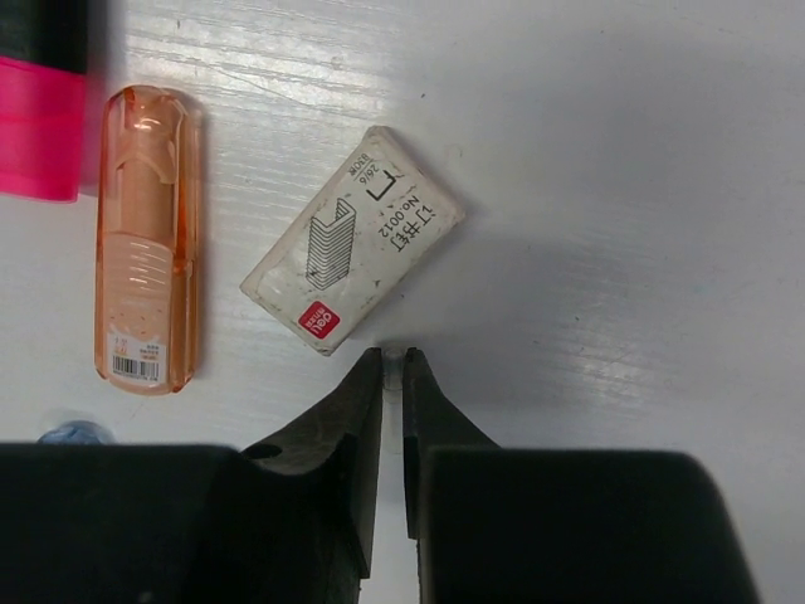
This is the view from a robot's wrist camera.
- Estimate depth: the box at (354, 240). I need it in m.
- The box at (354, 240) sits about 0.121 meters away.
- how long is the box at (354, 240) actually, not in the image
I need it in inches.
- I'd say 2.1 inches.
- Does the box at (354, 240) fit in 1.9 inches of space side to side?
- Yes
